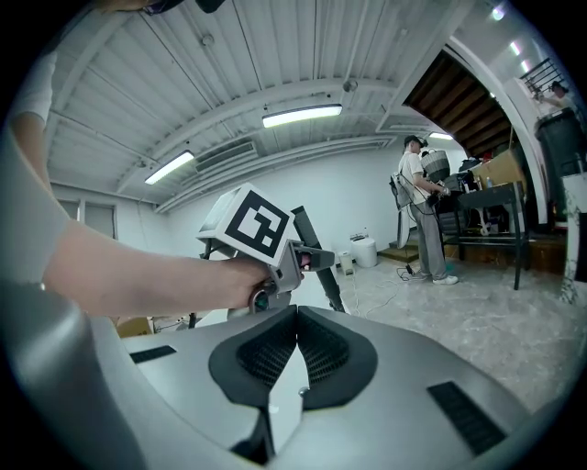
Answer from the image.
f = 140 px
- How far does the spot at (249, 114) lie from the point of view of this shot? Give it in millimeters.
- It's roughly 2242 mm from the lens.
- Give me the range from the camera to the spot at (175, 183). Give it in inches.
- That's 134.5 in.
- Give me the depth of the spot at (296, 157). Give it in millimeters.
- Around 3688 mm.
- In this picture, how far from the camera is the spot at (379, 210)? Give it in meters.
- The spot at (379, 210) sits about 3.809 m away.
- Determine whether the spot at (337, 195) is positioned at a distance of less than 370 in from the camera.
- Yes.
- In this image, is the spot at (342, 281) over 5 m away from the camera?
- No.
